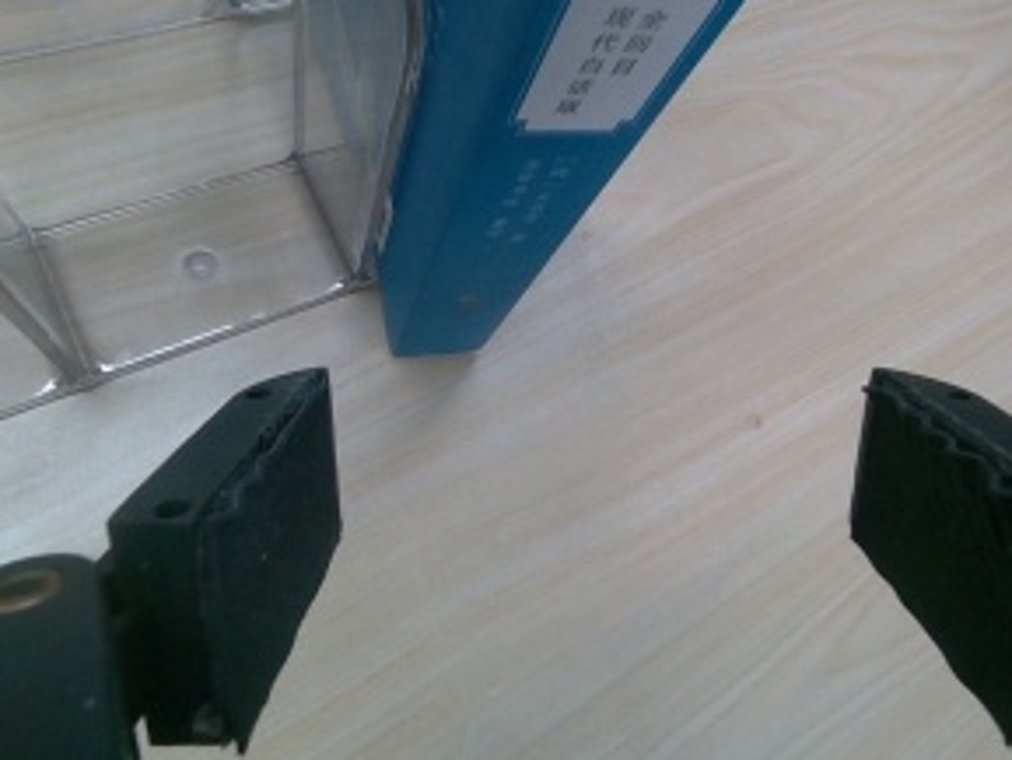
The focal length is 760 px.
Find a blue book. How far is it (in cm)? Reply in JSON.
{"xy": [569, 29], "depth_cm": 9.5}
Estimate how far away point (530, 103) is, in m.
0.109
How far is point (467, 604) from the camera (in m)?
0.214
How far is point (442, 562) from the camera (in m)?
0.215
